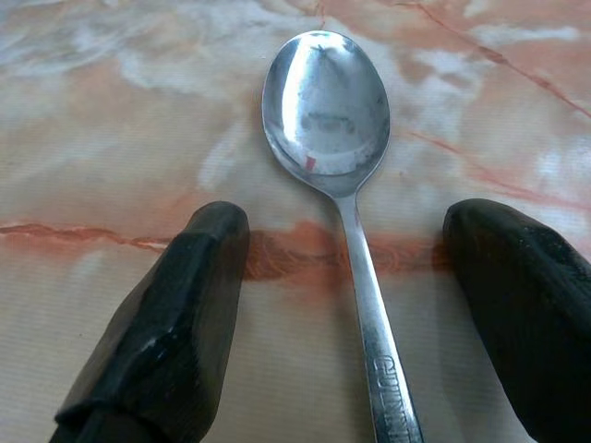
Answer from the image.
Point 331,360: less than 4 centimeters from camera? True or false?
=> false
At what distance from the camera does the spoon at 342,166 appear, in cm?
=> Approximately 11.6 centimeters.
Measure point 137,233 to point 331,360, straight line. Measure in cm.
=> About 7.1 centimeters.
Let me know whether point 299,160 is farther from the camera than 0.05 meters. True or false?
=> true
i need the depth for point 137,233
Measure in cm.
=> 11.6 centimeters or so.
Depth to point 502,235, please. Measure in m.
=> Looks like 0.073 meters.
